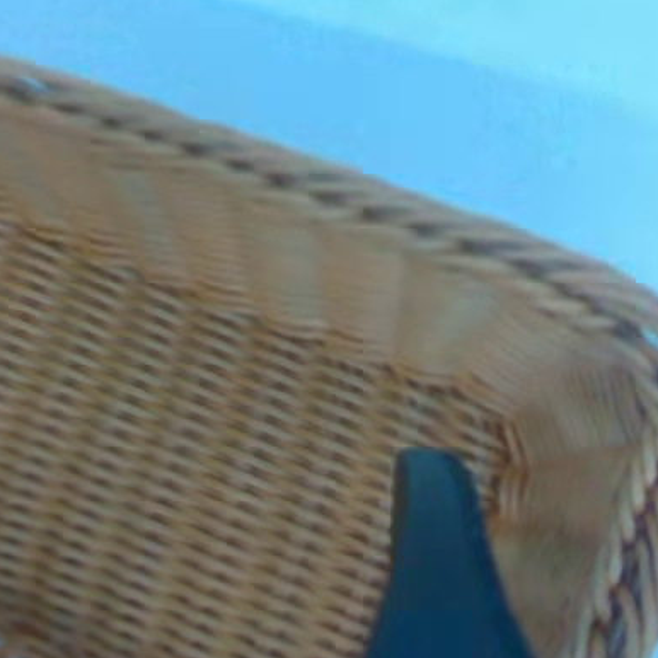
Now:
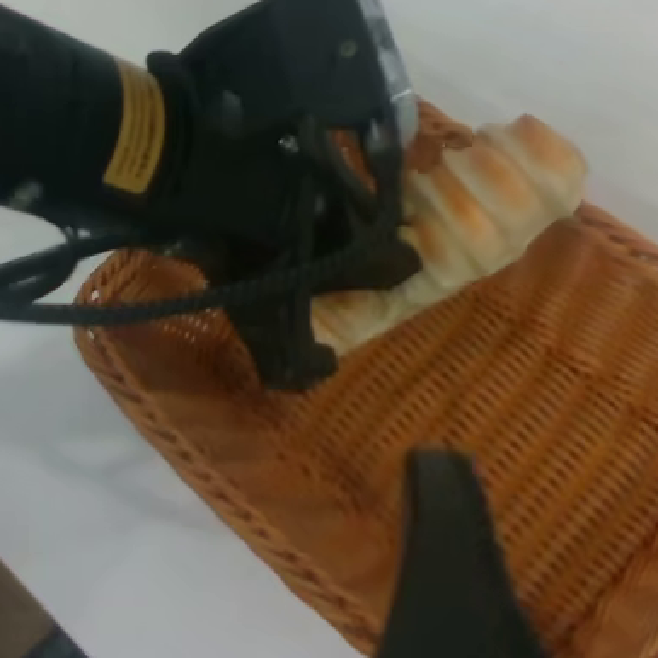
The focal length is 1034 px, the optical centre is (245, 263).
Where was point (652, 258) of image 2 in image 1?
[302, 181]
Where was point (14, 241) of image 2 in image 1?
out of view
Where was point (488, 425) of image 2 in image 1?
[205, 469]
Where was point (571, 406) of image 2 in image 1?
[308, 398]
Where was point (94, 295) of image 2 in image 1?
out of view
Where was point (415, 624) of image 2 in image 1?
on the gripper
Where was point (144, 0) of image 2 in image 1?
out of view
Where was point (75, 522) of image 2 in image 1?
out of view
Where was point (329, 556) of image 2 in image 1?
out of view
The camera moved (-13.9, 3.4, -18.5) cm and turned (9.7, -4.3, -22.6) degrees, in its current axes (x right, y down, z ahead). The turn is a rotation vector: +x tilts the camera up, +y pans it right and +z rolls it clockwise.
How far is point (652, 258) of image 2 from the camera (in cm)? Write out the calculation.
Same point in image 1: (302, 181)
Lens distortion: small
Without the rotation = (302, 181) rotated by (-9.7, 4.3, 22.6) degrees = (372, 396)
Parallax in x = 372 - 652 = -280 px
Pixels from centre = 372 - 245 = 127 px
Depth = (focal length · move right - pixels from centre · move ahead) / parallax = (1034 · (-13.9) - 127 · (-18.5)) / (-280) = (-14372.6 - (-2349.5)) / (-280) = -12023.1 / (-280) = 42.9 cm
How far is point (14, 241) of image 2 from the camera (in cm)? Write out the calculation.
Same point in image 1: out of view, so can't triangulate
Depth ≈ 61.7 cm
